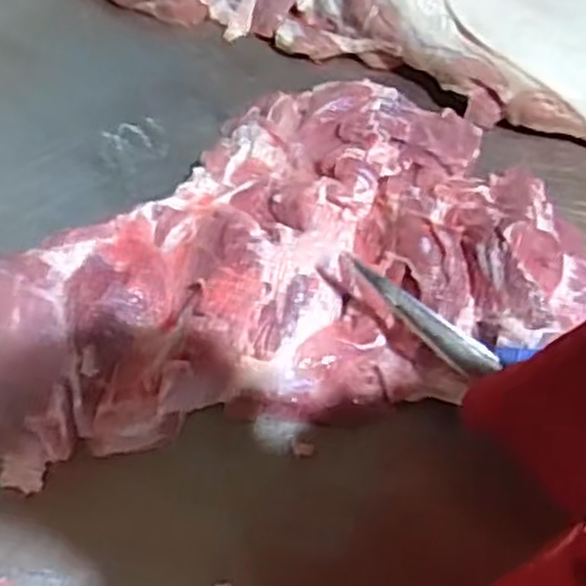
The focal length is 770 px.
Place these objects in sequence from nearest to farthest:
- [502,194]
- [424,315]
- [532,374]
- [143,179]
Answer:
[532,374] → [424,315] → [502,194] → [143,179]

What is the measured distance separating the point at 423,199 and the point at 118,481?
38.0 cm

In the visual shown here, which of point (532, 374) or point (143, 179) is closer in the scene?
point (532, 374)

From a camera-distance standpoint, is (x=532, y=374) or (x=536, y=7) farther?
(x=536, y=7)

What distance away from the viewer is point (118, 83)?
34.37 inches

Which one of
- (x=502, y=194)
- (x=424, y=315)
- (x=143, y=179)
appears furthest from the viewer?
(x=143, y=179)

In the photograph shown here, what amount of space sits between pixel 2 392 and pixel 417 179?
43.8 centimetres

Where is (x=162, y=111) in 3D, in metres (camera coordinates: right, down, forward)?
(-0.150, -0.207, 0.870)

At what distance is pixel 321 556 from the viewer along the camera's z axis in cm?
66.6

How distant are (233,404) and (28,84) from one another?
44.9cm

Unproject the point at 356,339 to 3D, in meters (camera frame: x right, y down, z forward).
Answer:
(0.054, 0.041, 0.690)

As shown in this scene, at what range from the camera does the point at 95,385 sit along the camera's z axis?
662 mm

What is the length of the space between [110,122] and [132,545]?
462 millimetres

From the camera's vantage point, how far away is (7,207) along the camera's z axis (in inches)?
30.95

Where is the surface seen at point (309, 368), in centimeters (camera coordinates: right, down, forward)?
(1.3, 6.7, 68.6)

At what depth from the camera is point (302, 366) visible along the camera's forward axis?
685mm

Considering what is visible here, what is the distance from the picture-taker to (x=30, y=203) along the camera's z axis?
79.4 centimetres

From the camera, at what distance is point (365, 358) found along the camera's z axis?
0.695m

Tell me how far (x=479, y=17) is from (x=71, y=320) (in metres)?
0.559

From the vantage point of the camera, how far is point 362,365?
69.6 centimetres

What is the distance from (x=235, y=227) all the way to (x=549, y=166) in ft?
1.322

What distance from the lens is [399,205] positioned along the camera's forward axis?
2.417ft

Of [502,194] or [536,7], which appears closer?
[502,194]
